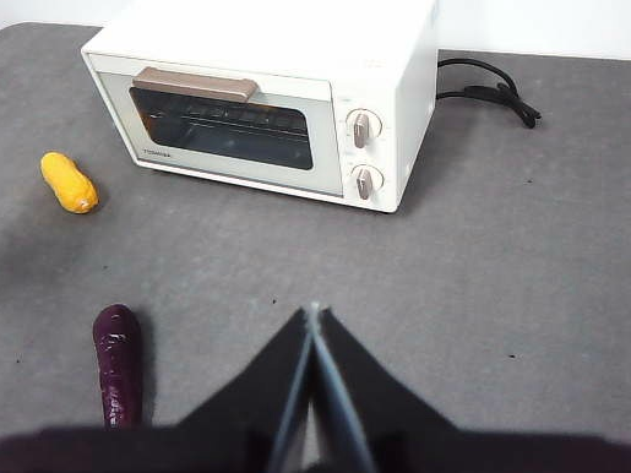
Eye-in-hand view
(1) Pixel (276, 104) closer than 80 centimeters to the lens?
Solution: yes
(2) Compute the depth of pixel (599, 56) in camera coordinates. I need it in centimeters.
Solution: about 82.8 centimeters
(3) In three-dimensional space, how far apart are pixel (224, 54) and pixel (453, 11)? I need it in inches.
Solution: about 17.4 inches
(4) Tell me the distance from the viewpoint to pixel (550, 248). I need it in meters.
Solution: about 0.614 meters
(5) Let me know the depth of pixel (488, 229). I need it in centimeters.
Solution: about 63.9 centimeters
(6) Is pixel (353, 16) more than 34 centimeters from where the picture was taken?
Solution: yes
